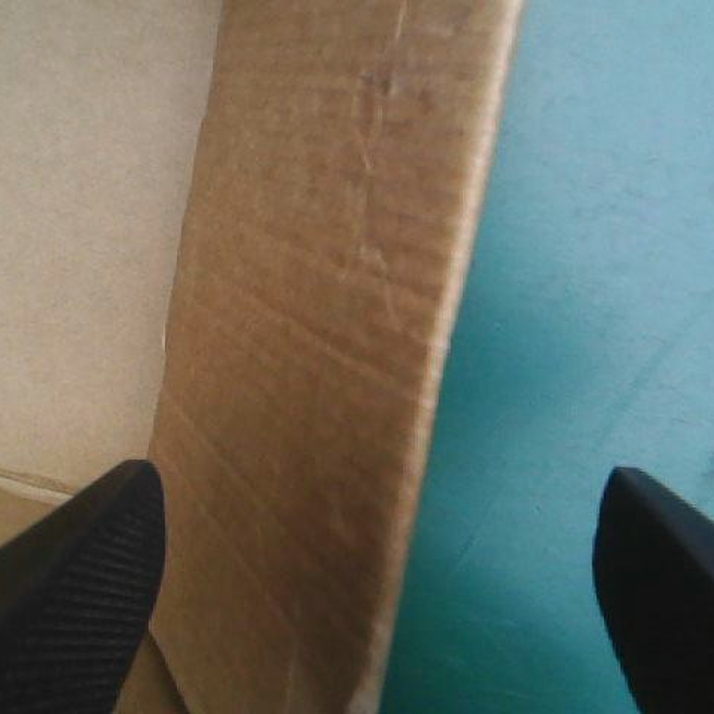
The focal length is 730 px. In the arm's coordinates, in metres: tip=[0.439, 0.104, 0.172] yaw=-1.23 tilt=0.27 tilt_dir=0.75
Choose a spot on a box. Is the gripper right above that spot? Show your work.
Box: at (95, 368)
Where the gripper would land: (381, 515)
Error right in the image: about -0.096 m
Error up in the image: about 0.005 m
Image right, in the arm's axes = (cos(yaw), sin(yaw)) = (cos(-1.23), sin(-1.23)) = (0.334, -0.942)
Image up, in the arm's axes = (-sin(yaw), cos(yaw)) = (0.942, 0.334)
Move = error right * image right + error up * image up = -0.096 * (0.334, -0.942) + 0.005 * (0.942, 0.334) = (-0.027, 0.092) m
Goal = tip + move = (0.439, 0.104) + (-0.027, 0.092) = (0.412, 0.196) m
Length of the move = sqrt((-0.027)^2 + 0.092^2) = 0.096 m
Lined up (within 0.02 m)? 0.096 >= 0.02, so no
